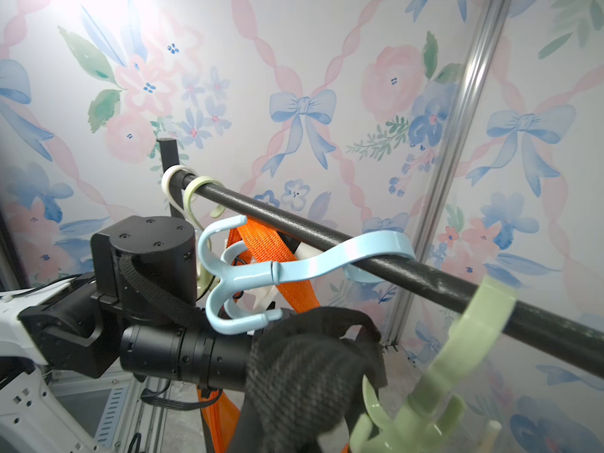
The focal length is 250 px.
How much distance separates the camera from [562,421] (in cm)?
51.0

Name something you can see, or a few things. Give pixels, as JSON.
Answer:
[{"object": "green hook", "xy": [403, 419]}]

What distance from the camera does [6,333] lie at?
211 millimetres

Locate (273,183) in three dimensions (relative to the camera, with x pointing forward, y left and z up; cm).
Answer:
(57.4, 6.9, 9.2)

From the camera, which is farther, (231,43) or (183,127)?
(183,127)

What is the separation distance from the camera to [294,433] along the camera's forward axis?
60 millimetres

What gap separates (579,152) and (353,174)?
15.07 inches

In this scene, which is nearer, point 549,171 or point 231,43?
point 231,43

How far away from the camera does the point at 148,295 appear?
16.0cm

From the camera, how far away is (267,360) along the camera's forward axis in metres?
0.107

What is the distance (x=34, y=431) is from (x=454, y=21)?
988mm

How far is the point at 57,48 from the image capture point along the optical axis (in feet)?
1.265

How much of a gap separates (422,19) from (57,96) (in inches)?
28.09

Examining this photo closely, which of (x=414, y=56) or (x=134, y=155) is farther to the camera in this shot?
(x=414, y=56)

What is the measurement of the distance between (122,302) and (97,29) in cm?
46.5

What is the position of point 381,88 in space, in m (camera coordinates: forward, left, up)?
(0.572, -0.170, 0.281)

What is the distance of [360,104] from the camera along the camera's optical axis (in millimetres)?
569

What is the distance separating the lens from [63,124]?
430mm
